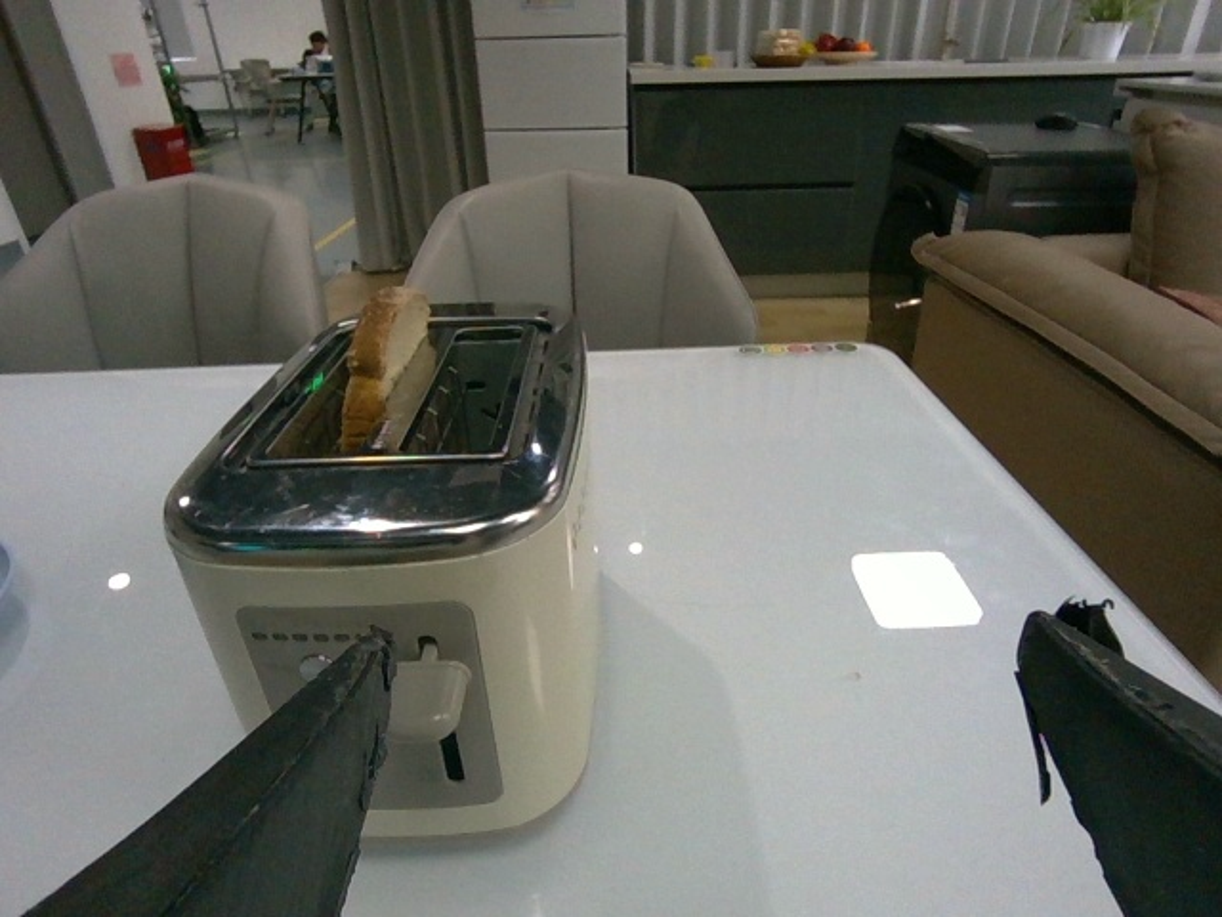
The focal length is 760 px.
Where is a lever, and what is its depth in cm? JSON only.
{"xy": [432, 690], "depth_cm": 25.7}
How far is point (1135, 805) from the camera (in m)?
0.080
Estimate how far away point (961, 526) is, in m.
0.579
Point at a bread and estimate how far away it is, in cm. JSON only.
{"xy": [382, 358], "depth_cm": 33.4}
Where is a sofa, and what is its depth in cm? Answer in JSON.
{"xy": [1070, 342], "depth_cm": 126.4}
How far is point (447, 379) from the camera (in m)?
0.390
